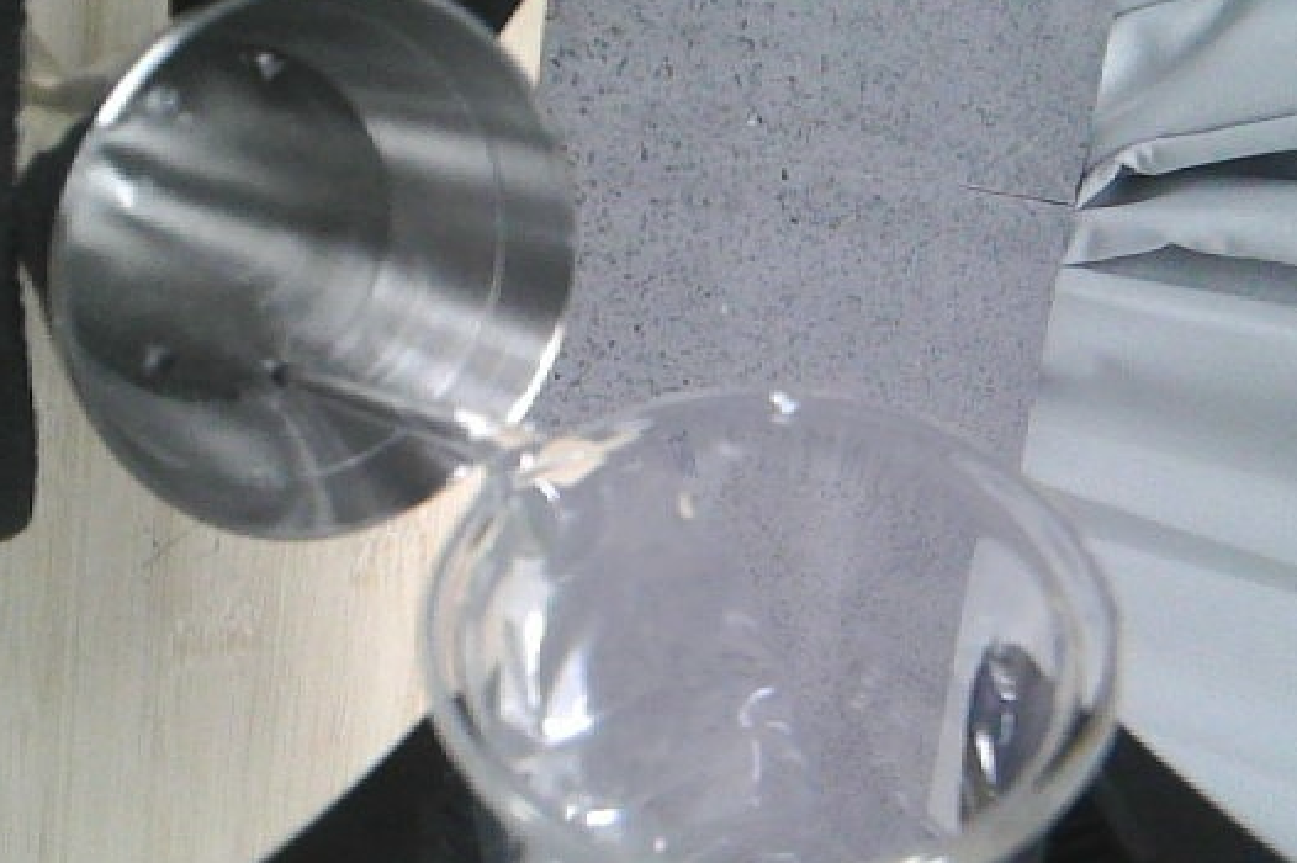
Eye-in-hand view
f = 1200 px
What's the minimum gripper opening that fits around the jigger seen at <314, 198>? 1.6in
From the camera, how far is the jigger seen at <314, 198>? 4.4in
